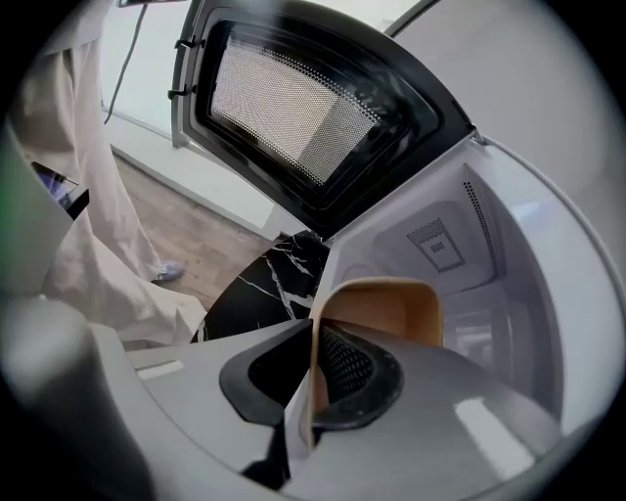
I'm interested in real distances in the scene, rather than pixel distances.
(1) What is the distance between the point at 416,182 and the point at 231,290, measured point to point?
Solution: 24.0cm
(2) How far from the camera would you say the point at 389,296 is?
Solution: 12.9cm
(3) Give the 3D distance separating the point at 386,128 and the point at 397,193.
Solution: 6.9cm
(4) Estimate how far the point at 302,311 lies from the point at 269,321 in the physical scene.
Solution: 4.8cm
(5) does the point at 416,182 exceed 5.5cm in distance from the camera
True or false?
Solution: true
